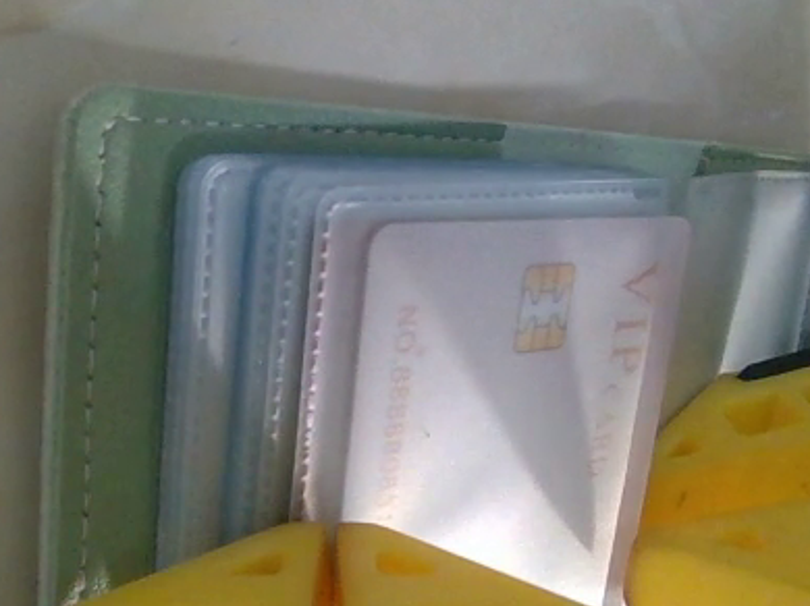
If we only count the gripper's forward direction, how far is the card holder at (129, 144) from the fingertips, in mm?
6 millimetres

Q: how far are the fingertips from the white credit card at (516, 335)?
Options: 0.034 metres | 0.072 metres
0.034 metres

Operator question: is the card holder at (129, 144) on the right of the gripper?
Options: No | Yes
No

